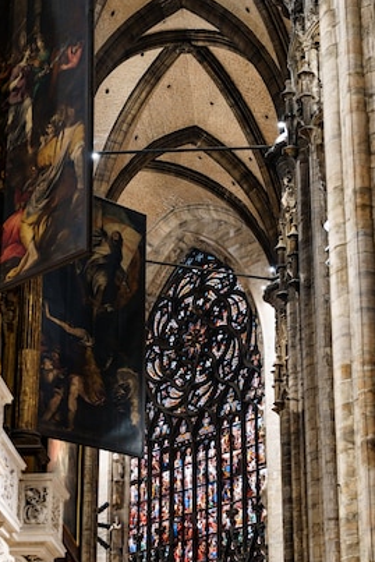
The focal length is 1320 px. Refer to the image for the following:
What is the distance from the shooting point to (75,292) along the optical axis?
16.4 metres

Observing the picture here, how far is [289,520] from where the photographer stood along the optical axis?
20.3m

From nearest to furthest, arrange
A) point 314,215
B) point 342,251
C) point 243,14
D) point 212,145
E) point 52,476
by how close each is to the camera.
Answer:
point 342,251 < point 52,476 < point 314,215 < point 243,14 < point 212,145

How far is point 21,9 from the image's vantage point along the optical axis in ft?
42.0

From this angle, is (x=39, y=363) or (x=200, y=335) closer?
(x=39, y=363)

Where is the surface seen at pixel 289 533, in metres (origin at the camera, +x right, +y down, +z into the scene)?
(1.58, 3.91, 20.31)

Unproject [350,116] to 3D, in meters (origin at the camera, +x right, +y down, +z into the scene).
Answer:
(1.30, -1.31, 10.52)

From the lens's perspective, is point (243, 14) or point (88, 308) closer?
point (88, 308)

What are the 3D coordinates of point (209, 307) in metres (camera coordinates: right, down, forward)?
(0.55, 0.65, 32.21)

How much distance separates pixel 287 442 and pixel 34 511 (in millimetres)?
7639

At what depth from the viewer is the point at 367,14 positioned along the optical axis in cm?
1087

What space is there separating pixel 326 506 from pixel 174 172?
1665cm

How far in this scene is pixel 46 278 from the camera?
53.7 ft

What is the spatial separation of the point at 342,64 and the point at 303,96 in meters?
7.21

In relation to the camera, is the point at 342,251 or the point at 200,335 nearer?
the point at 342,251

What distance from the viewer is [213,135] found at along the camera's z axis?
30.2m

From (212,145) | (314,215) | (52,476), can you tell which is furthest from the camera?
(212,145)

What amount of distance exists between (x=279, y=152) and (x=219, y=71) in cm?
630

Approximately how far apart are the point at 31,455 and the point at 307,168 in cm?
669

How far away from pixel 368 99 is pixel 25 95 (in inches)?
134

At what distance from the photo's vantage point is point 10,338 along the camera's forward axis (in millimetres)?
15695

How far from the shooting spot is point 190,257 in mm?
33191

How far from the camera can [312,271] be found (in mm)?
19203
